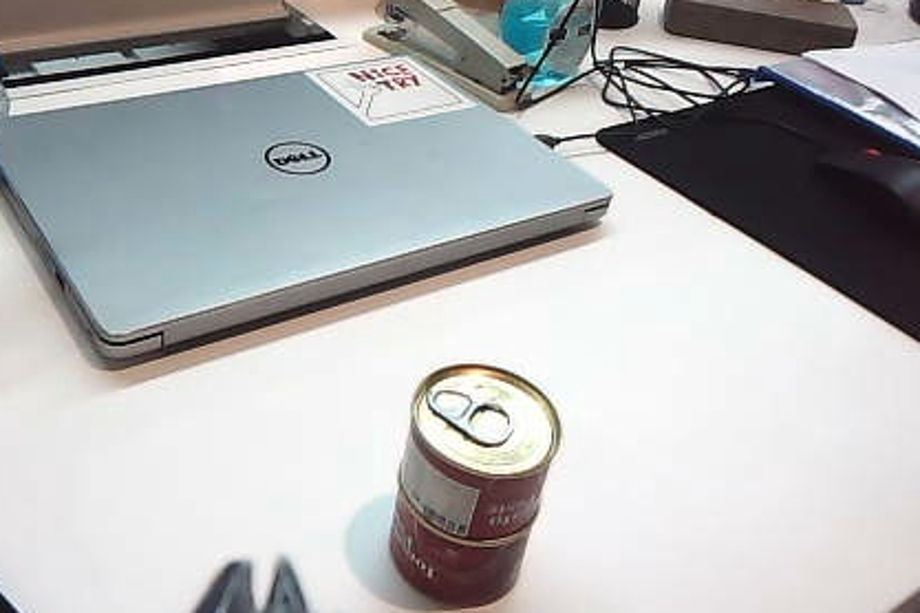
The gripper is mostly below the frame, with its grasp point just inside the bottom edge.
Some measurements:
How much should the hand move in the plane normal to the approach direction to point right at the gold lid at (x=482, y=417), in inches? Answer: 2.1 in right, then 6.5 in down
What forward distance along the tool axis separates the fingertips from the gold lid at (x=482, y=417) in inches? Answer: 8.5 in
